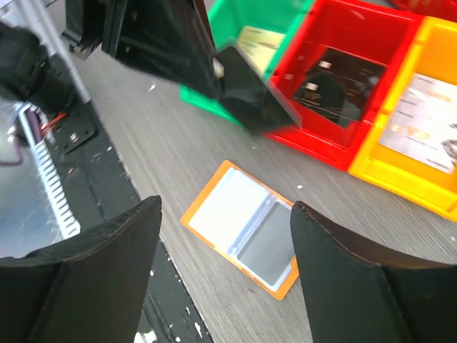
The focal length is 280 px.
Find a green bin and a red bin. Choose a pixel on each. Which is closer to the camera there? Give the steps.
Green bin: pixel (281, 17), depth ≈ 39.2 cm
Red bin: pixel (375, 33), depth ≈ 33.6 cm
Comparison: 33.6 < 39.2
Closer: red bin
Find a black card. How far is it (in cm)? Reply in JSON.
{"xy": [337, 87], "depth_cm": 37.2}
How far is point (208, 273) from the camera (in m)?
0.349
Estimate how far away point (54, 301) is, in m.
0.060
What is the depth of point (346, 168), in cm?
31.5
